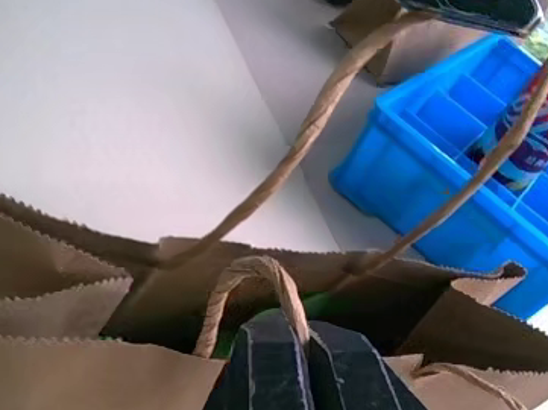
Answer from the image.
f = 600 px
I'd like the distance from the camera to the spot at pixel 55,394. approx. 10.7 centimetres
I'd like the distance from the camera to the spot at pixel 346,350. approx. 7.7 centimetres
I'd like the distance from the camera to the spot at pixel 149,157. approx. 38.9 centimetres
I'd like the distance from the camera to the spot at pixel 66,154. approx. 36.0 centimetres
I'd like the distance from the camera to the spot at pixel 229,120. approx. 45.3 centimetres
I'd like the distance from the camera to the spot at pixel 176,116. approx. 43.1 centimetres
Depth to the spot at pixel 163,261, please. approx. 13.1 centimetres
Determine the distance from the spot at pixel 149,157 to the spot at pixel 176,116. approx. 5.4 centimetres
